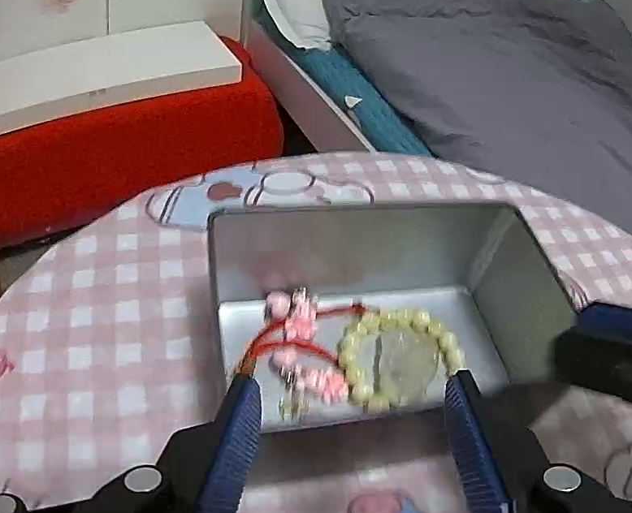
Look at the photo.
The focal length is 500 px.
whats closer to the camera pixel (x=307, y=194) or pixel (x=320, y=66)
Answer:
pixel (x=307, y=194)
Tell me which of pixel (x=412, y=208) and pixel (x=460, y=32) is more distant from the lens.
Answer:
pixel (x=460, y=32)
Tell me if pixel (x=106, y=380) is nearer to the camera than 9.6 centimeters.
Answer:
nope
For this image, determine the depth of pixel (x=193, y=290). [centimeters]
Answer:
25.0 centimeters
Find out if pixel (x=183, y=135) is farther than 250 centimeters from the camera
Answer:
nope
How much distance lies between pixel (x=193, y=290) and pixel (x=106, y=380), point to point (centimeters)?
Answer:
6.5 centimeters
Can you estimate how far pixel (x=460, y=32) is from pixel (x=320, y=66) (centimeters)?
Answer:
34.7 centimeters
